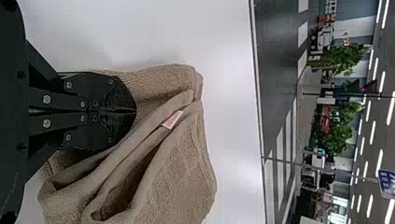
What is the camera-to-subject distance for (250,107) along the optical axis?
455mm
